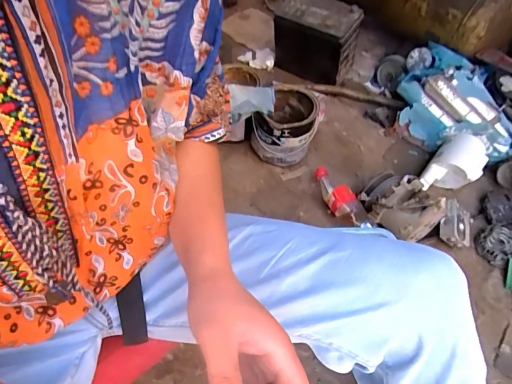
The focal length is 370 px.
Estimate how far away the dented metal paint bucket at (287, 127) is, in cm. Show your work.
Edge pixels: (288, 88), (288, 166)
Real span ≈ 21.0 cm
Apparent span = 166 − 88 = 78 px
Depth = focal length × real span ÷ apparent span = 370 × 21.0 ÷ 78 = 99.6 cm
